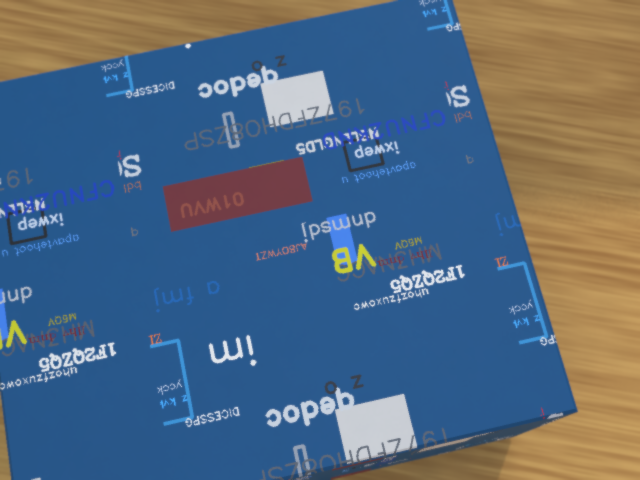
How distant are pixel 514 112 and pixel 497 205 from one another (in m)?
0.10

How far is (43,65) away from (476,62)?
0.15 meters

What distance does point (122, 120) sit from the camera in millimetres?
231

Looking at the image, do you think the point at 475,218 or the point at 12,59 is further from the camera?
the point at 12,59

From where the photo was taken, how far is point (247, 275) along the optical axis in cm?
21.9

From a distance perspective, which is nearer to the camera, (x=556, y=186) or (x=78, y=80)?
(x=78, y=80)

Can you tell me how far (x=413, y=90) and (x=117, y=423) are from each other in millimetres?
110

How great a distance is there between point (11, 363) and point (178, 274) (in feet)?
0.14

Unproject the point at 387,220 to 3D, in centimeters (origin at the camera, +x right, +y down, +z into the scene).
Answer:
(1.7, -0.5, 22.3)

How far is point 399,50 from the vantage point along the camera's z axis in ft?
0.77

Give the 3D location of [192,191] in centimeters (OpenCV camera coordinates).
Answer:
(-3.2, -1.2, 22.5)

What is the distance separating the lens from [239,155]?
0.23m

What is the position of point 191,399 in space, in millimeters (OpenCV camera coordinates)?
(-30, 37, 210)

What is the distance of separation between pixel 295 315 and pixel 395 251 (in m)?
0.03

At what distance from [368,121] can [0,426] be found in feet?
0.51

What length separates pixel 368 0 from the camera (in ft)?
1.08

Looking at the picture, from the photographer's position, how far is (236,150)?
0.748 feet

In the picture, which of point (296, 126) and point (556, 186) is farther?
point (556, 186)

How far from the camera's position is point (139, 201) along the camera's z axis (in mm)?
224

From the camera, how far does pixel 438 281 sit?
8.59 inches

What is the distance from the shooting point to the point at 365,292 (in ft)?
0.71
